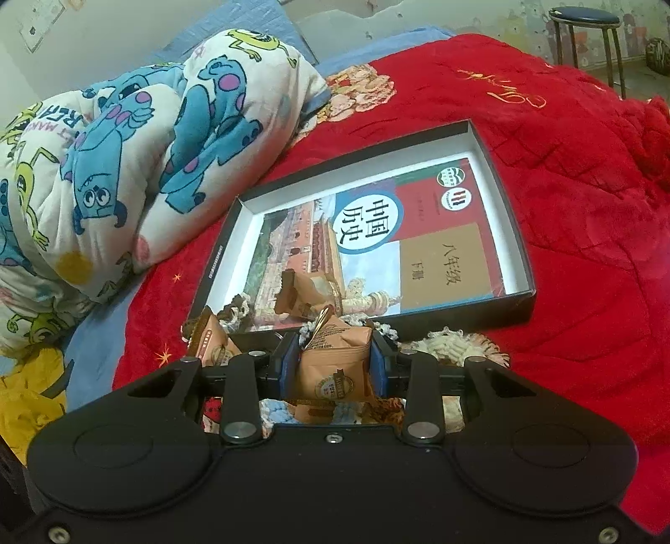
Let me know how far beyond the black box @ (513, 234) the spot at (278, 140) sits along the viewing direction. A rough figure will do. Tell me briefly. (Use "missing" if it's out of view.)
It's 11 inches farther away.

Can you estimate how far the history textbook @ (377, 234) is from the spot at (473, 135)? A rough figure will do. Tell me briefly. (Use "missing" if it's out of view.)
Straight line: 6 inches.

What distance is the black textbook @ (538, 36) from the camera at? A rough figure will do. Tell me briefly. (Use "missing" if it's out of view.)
missing

